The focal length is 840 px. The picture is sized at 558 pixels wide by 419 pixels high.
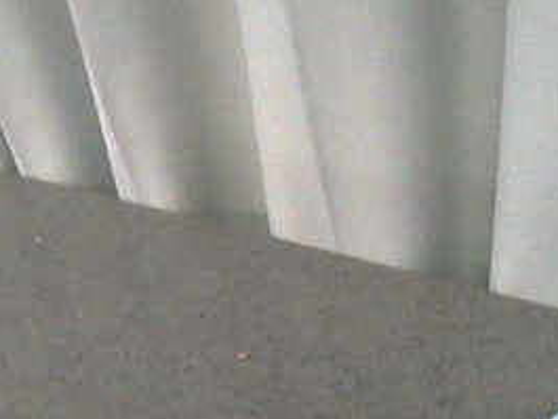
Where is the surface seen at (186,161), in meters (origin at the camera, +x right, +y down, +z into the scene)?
(-0.077, -0.039, 0.700)

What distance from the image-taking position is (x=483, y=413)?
497 mm

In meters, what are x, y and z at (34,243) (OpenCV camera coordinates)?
(-0.217, 0.029, 0.729)

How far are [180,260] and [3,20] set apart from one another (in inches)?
9.71

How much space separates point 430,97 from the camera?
54.4cm

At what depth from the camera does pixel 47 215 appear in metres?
0.77

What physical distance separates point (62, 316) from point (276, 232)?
0.597 ft

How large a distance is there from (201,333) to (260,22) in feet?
0.70

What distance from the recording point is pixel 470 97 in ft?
1.77

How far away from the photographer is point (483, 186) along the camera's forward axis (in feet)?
1.88

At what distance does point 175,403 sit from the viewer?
21.05 inches

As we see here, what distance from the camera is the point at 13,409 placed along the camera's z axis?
54.8 cm

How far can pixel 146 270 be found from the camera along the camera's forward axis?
672 millimetres

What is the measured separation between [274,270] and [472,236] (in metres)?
0.15

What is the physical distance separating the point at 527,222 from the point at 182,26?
0.909ft

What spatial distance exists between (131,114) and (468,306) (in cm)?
29.6

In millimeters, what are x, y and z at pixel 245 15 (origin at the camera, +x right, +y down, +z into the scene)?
(-23, -120, 550)

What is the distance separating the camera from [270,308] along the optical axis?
23.93 inches
